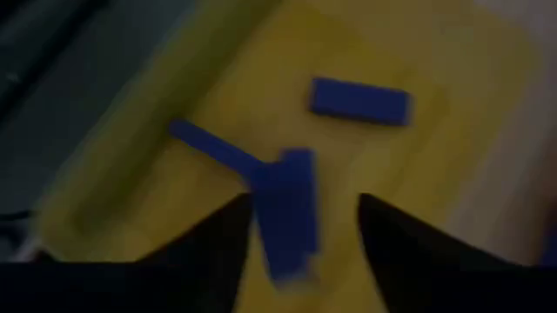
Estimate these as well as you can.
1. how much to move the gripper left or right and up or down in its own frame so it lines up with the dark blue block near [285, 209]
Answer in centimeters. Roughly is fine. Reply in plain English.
In the gripper's own frame, pointing the fingers straight at the dark blue block near [285, 209] calls for a shift of 1 cm to the left and 4 cm down.
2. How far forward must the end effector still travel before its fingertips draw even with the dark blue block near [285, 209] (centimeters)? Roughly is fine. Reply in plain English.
Only counting the approach direction, the dark blue block near [285, 209] is forward of the fingertip plane by 7 cm.
